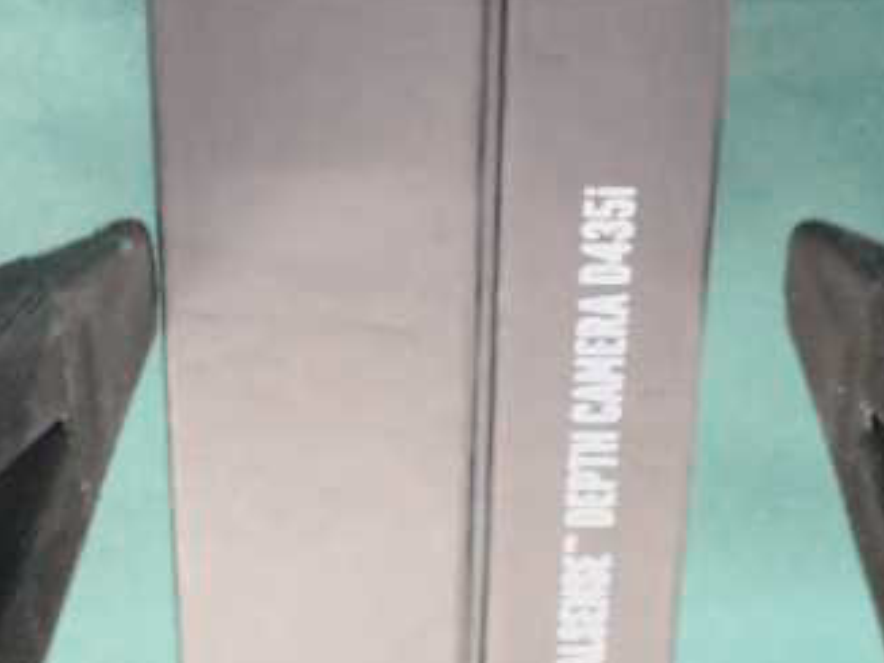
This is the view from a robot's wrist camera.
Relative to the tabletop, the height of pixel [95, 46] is 0.0 cm.
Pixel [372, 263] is 9.3 cm above the tabletop.
